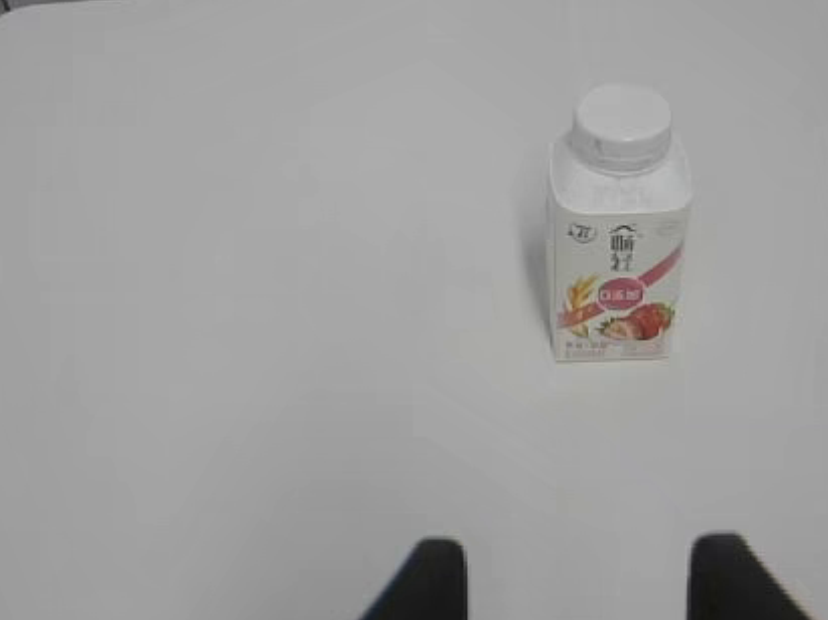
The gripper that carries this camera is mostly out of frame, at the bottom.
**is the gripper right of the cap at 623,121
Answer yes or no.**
No

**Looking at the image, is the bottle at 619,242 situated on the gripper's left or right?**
Right

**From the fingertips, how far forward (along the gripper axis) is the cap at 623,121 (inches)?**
10.5 in

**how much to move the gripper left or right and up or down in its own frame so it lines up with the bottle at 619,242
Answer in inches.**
Right: 0.8 in, then down: 1.4 in

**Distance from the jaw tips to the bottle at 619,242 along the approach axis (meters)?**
0.273 m

